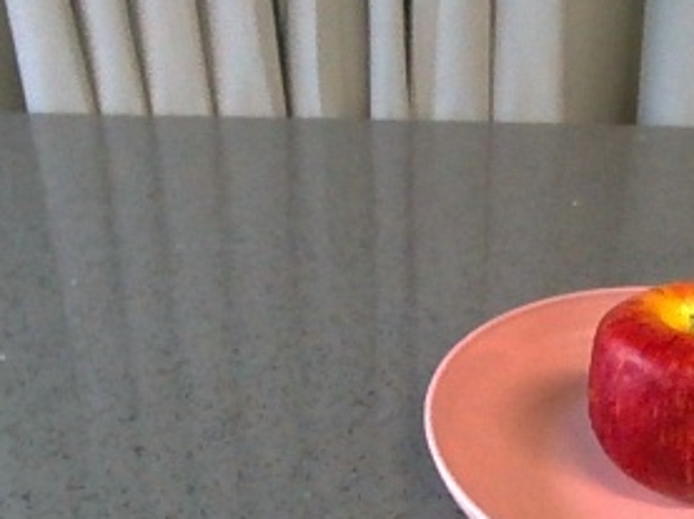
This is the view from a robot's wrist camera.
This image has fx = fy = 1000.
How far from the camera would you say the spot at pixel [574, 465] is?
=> around 0.343 metres
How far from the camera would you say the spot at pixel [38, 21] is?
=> around 0.740 metres
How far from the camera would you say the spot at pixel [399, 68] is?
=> around 0.722 metres
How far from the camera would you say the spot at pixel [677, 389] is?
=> around 0.293 metres
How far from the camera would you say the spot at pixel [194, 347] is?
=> around 0.445 metres
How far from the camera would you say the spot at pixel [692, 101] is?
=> around 0.711 metres
